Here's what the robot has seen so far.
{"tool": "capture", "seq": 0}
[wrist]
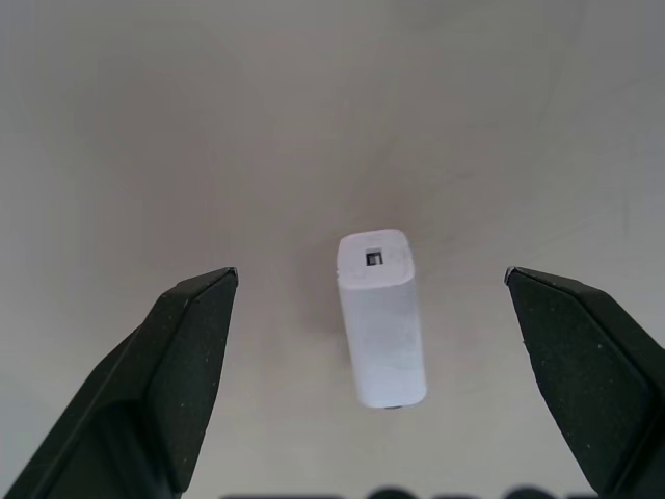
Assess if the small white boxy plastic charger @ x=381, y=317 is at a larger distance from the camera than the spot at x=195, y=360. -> yes
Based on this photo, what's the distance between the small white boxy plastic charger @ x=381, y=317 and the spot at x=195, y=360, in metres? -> 0.050 m
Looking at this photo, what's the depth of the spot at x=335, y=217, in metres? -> 0.131 m
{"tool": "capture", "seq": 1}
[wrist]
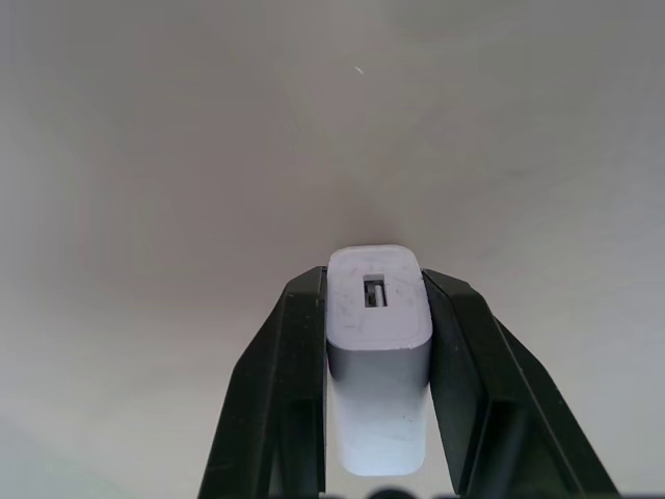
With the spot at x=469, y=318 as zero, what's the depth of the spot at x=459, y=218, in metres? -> 0.029 m
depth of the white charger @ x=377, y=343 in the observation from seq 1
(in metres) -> 0.080 m
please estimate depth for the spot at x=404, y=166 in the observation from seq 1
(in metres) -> 0.096 m
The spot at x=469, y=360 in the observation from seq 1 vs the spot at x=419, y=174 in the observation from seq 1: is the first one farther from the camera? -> no
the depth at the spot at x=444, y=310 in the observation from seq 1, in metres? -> 0.079 m
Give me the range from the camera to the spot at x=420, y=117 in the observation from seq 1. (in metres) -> 0.089 m
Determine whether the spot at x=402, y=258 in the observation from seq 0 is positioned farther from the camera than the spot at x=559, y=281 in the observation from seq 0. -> yes
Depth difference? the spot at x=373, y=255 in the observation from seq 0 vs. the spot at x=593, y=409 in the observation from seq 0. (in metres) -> 0.045 m
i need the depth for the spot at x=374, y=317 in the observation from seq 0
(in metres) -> 0.107 m
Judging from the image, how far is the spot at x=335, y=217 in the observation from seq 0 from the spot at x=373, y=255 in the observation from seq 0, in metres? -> 0.022 m
